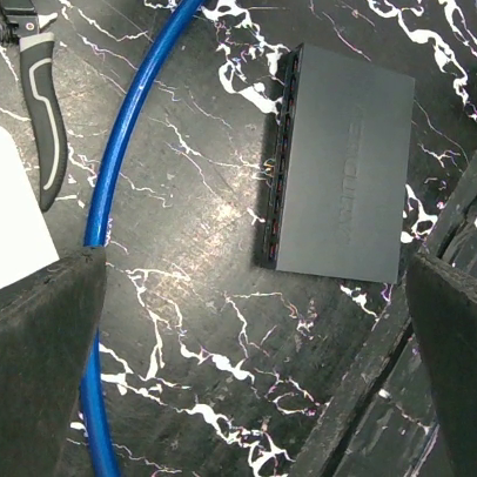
Input: From which side should air be blown at the black box at [338, 183] to move it away from the photo's middle, right or left?
Output: left
Input: Which side of the photo is the black box at [338, 183] on, right or left?
Output: right
